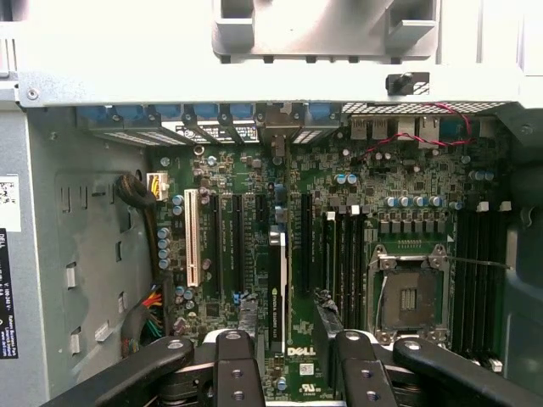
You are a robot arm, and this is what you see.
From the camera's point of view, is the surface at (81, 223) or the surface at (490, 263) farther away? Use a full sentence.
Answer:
In this photo, of the surface at (490, 263) and the surface at (81, 223), the more distant one is the surface at (490, 263).
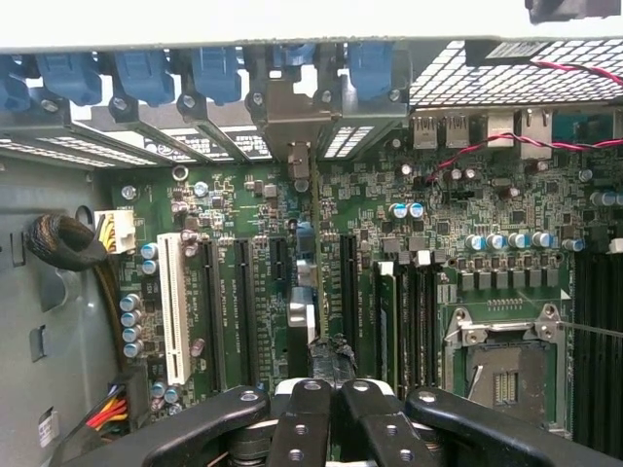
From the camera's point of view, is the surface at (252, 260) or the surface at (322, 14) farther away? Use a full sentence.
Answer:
In this photo, of the surface at (322, 14) and the surface at (252, 260), the more distant one is the surface at (252, 260).
